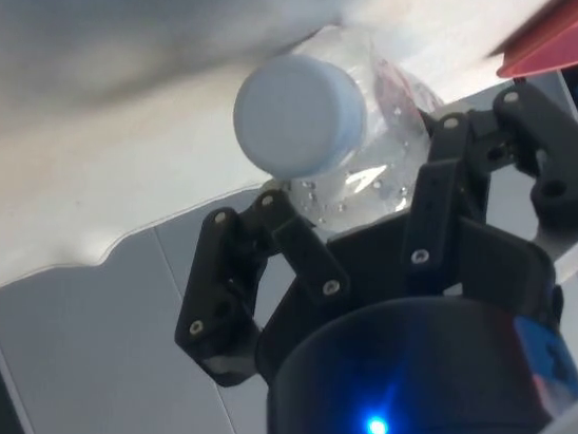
Determine whether point <10, 234> or point <215, 393> is closer to the camera. Answer in a sentence.
=> Between point <10, 234> and point <215, 393>, the one that comes first in depth is point <10, 234>.
Estimate how far point <26, 186> lies from point <109, 13> in the physical scene. Answer in m. Answer in a sentence.
=> The real-world distance between point <109, 13> and point <26, 186> is approximately 0.165 meters.
Camera distance of point <70, 156>? Answer in m. Answer in a sentence.
=> In camera coordinates, point <70, 156> has a depth of 0.268 meters.
How far does the camera sit from point <90, 172>? Answer in m. Answer in a sentence.
=> The distance between the lens and point <90, 172> is 0.313 meters.
is point <150, 400> more distant from the lens than point <26, 186>
=> yes
Say the depth of point <109, 13>. Answer in m. Answer in a sentence.
=> The distance between the lens and point <109, 13> is 0.149 meters.
If I drew a straight line from point <70, 156> to point <215, 393>, how long would it be? Answer in m. Answer in a sentence.
=> Measured in 3D, the distance from point <70, 156> to point <215, 393> is 1.047 meters.
